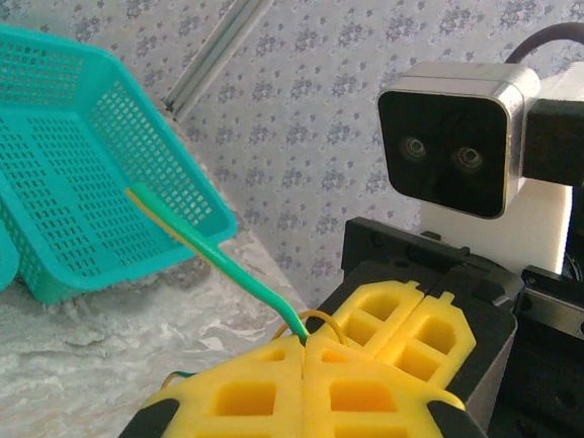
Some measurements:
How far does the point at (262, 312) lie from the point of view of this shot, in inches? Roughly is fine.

25 in

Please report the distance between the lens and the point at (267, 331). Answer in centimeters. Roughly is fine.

62 cm

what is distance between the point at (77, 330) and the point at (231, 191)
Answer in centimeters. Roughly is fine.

48 cm

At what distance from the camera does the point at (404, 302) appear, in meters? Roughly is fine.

0.12 m

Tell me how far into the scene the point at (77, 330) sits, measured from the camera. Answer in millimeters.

419 mm

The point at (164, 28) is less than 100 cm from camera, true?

yes

